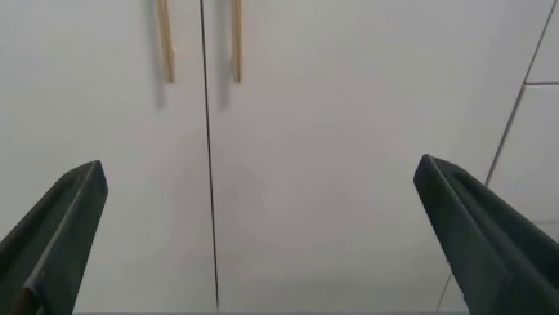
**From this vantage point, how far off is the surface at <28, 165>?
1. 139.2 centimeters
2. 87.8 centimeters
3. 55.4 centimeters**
3.

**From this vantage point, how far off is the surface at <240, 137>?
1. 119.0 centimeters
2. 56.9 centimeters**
2.

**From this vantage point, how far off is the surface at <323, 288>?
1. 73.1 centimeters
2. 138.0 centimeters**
1.

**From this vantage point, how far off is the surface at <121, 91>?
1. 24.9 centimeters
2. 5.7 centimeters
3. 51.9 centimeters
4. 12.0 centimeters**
3.

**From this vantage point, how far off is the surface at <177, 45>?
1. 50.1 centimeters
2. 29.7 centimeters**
1.

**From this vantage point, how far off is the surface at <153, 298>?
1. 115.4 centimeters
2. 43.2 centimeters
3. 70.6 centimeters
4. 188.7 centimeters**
3.

